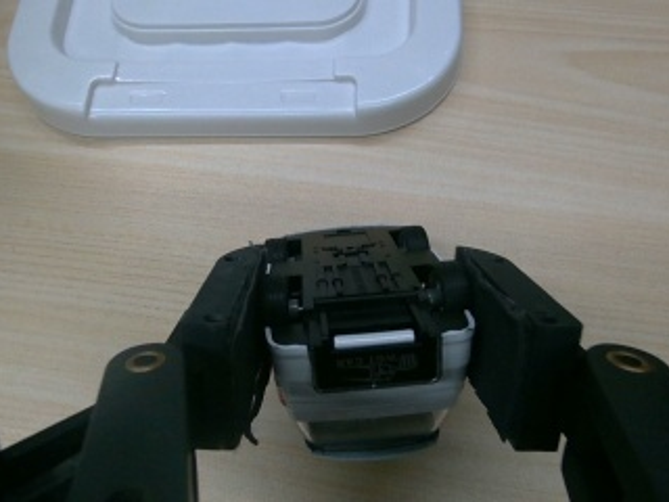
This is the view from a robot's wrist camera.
Between the white lid @ (235, 74) and pixel (88, 337), the one that lies farther from the camera is the white lid @ (235, 74).
The camera sees pixel (423, 191) at a depth of 153 mm.
Pixel (32, 431) sits 128 mm from the camera.
From the viewpoint of this photo, pixel (116, 80) is 158 mm away.
The z-distance from the camera to pixel (479, 241) is 146 mm.
